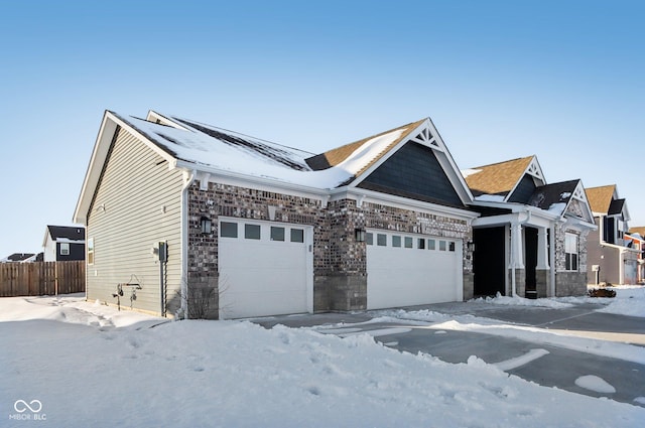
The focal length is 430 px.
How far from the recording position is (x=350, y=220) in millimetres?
11922

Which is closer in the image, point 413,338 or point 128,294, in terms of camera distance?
point 413,338

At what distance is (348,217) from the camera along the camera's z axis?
11.9m

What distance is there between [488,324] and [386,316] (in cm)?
236

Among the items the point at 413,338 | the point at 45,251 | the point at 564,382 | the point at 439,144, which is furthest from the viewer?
the point at 45,251

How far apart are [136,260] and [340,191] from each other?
6129 millimetres

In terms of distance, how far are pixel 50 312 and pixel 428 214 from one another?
1147 cm

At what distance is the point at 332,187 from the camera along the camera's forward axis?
12.1 metres

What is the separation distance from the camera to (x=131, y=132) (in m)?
11.9

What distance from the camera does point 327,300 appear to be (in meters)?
12.1

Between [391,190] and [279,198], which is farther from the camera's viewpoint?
[391,190]

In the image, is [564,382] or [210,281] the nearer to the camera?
[564,382]

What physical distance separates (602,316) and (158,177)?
1268 cm

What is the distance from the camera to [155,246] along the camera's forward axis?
34.4ft

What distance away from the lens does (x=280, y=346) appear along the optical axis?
20.2 feet

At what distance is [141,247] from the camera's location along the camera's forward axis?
11.8m

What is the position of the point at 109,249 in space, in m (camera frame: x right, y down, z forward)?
(-7.28, 1.20, 14.53)

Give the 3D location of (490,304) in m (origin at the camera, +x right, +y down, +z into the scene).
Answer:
(5.92, 3.20, 15.00)

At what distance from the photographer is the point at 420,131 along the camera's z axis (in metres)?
14.7

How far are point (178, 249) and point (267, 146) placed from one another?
7.79m

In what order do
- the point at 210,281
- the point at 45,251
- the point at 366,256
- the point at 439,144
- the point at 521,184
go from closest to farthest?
the point at 210,281
the point at 366,256
the point at 439,144
the point at 521,184
the point at 45,251

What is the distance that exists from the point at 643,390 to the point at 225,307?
25.7 feet

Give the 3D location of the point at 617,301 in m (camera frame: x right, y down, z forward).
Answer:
(11.24, 3.34, 16.22)
